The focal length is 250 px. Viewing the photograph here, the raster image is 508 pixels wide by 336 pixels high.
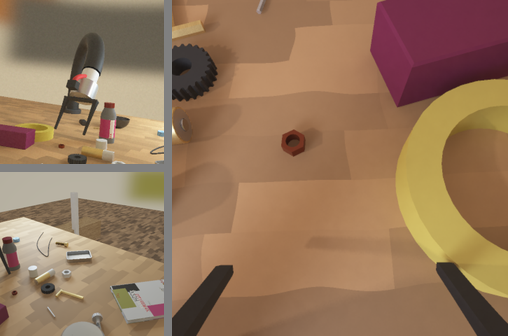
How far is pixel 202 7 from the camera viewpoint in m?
0.194

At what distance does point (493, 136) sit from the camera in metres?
0.155

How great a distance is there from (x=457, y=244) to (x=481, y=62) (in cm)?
10.2

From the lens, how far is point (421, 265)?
12.9cm

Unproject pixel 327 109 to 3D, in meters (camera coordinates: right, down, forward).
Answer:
(-0.008, -0.037, 0.162)

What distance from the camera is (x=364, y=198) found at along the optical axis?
0.141 metres

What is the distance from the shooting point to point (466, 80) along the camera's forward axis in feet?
0.518

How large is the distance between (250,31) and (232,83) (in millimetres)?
47

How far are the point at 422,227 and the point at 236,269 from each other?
9.4 centimetres

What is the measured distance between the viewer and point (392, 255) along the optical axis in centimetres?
13.1

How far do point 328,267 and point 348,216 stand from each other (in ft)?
0.092

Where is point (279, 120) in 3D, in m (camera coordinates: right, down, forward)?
(-0.038, -0.030, 0.159)

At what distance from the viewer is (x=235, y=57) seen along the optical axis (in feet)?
0.578

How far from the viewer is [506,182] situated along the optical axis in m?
0.145

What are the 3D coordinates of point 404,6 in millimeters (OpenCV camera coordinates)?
(35, -89, 141)

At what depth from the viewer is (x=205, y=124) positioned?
157 mm

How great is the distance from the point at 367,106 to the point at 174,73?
0.129m
